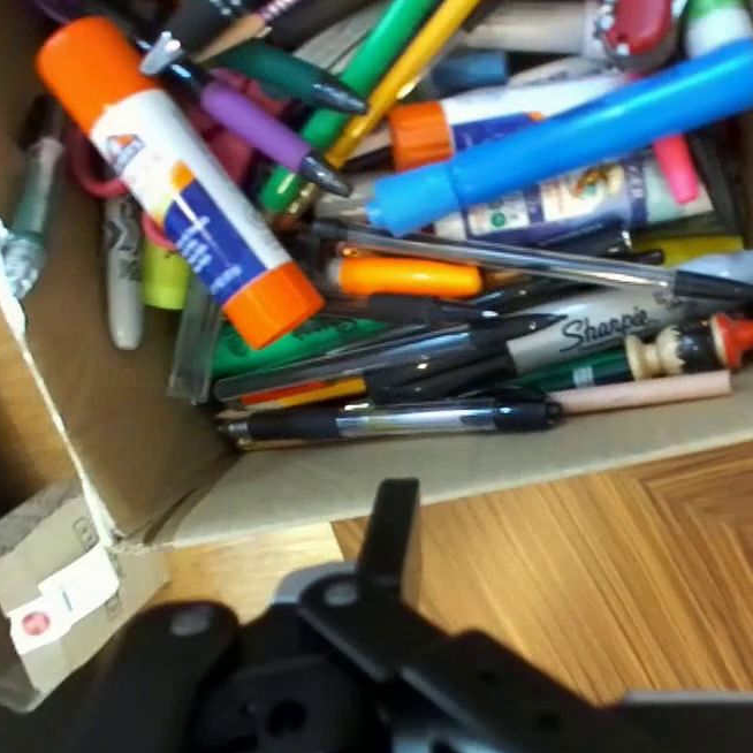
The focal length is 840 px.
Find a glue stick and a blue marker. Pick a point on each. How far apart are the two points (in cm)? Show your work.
Glue stick: pixel (120, 105), depth ≈ 24.9 cm
Blue marker: pixel (708, 88), depth ≈ 23.6 cm
Gap across the image ≈ 17.0 cm
Depth gap = 24.9 − 23.6 = 1.3 cm
Straight-line distance = √(gap across the image² + depth gap²) = √(17.0² + 1.3²) = 17.0 cm
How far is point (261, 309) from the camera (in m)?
0.258
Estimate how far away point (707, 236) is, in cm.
27.9
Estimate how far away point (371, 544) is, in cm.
13.1
